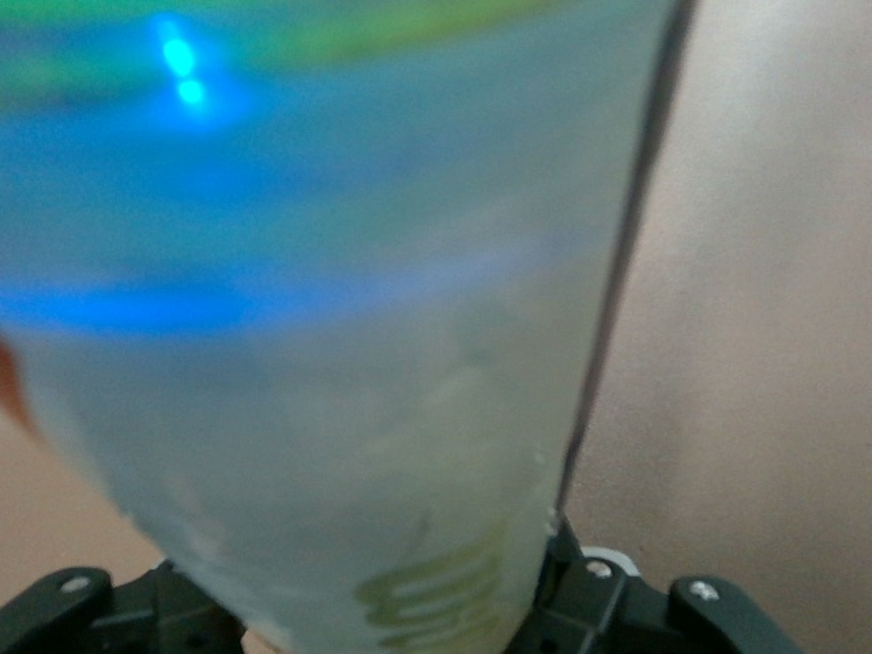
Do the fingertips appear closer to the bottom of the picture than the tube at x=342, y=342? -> yes
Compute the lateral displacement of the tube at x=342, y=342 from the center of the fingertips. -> left by 0.013 m
